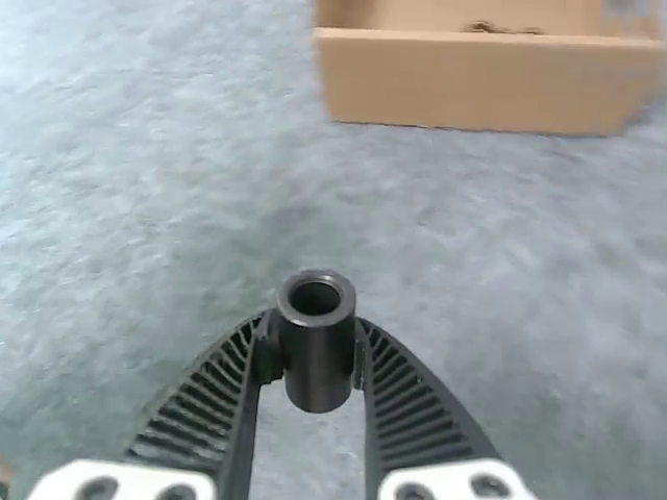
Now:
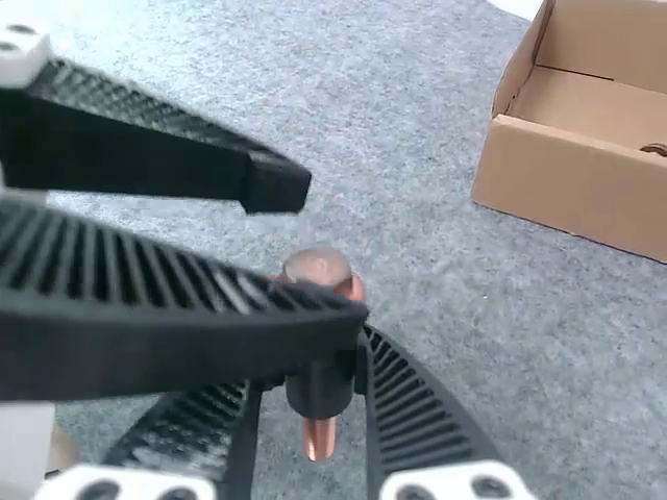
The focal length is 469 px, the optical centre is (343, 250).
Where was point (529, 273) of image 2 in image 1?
[395, 173]
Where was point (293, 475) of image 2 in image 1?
hidden
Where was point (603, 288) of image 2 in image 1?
[459, 168]
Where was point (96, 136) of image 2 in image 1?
moved
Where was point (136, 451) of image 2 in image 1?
on the gripper
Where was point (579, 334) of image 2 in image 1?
[446, 215]
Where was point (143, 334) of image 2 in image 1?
on the gripper
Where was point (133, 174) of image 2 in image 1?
moved
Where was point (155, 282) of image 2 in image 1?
on the gripper
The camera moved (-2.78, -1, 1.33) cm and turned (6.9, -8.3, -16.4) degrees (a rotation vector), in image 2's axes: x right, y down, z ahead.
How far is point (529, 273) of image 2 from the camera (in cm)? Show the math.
In image 1: (395, 173)
Lens distortion: small
With the camera's turn undone = (395, 173) rotated by (-6.9, 8.3, 16.4) degrees = (476, 256)
Parallax in x = 476 - 529 = -53 px
Pixels from centre = 476 - 343 = 133 px
Depth = (focal length · move right - pixels from centre · move ahead) / parallax = (469 · (-2.78) - 133 · 1.33) / (-53) = (-1303.82 - 176.89) / (-53) = -1480.71 / (-53) = 27.9 cm
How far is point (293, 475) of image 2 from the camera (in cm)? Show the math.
In image 1: hidden, so can't triangulate
Depth ≈ 21.5 cm
